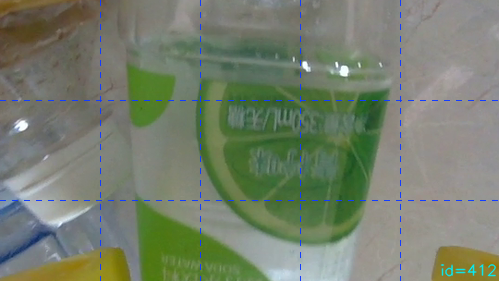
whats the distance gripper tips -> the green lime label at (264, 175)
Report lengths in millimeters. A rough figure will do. 33 mm.
